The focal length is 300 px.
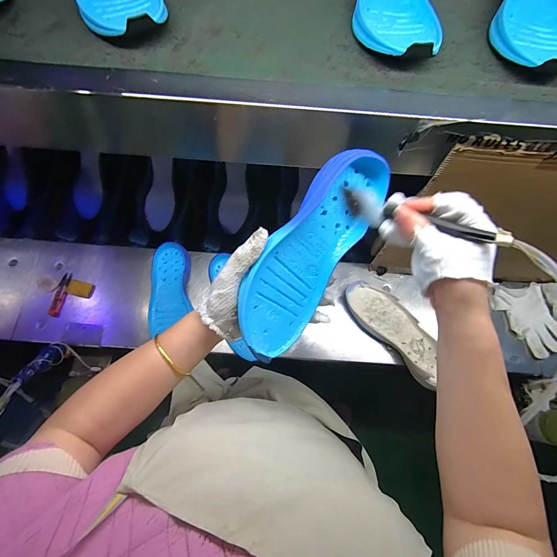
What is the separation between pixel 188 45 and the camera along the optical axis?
1.213 ft

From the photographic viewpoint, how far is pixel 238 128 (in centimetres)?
72.5

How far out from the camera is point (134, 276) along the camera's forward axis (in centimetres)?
72.5

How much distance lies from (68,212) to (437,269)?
35.71 inches

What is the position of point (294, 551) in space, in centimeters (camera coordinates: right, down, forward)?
(1.1, 18.0, 19.5)

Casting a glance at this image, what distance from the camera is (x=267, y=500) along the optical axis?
0.219 m

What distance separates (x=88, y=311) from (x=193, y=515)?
608 millimetres

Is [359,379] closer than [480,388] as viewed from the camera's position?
No

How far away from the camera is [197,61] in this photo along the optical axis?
36.0cm

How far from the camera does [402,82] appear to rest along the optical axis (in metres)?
0.357

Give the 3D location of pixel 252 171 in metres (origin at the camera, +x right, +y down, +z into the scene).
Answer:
(-0.075, -0.303, 0.842)

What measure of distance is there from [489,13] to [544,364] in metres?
0.694

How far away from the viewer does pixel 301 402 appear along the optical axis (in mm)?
469

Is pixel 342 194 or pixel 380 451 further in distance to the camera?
pixel 380 451

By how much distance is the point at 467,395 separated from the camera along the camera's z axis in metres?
0.275

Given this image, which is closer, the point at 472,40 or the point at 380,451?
the point at 472,40

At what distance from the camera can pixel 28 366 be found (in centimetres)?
53.0

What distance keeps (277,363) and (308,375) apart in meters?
0.169

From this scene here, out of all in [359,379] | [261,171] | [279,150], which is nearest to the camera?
[279,150]

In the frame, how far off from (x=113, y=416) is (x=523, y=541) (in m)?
0.383

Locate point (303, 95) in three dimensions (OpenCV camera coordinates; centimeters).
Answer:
(2.8, -20.8, 33.6)

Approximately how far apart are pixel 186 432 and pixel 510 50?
575 millimetres

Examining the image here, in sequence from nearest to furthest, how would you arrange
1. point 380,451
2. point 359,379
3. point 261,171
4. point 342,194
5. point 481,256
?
1. point 481,256
2. point 342,194
3. point 261,171
4. point 380,451
5. point 359,379
